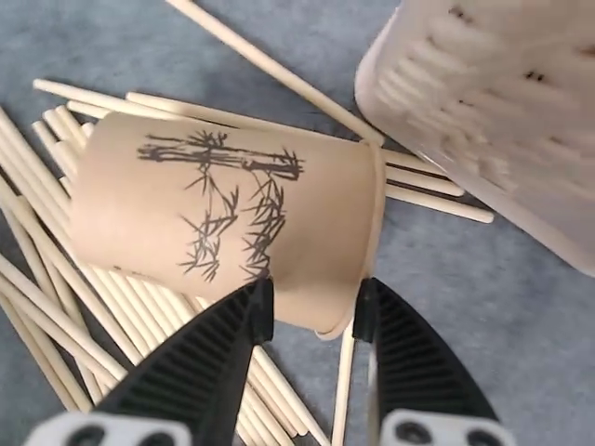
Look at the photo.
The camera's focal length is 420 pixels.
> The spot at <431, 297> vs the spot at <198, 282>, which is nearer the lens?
The spot at <198, 282> is in front.
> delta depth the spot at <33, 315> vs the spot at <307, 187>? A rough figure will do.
My estimate is 7 centimeters.
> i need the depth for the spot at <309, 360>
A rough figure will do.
It's 21 centimeters away.
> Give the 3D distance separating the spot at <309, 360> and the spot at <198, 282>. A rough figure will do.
That's roughly 9 centimeters.
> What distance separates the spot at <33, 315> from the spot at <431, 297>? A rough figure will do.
20 centimeters or so.
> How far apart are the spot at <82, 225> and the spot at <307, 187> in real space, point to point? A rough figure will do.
The distance is about 8 centimeters.
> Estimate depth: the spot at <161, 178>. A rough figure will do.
It's 14 centimeters away.
